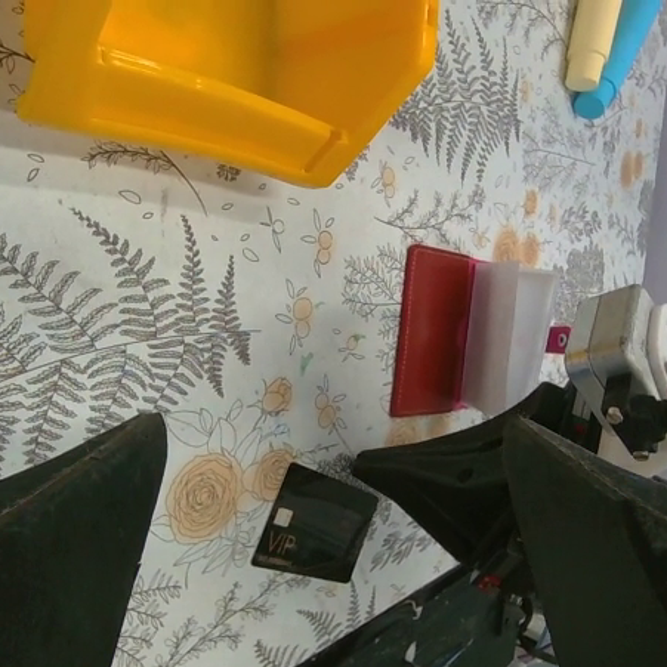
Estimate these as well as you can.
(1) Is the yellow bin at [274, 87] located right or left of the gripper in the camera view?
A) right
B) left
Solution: B
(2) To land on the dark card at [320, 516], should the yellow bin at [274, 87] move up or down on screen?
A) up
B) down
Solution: B
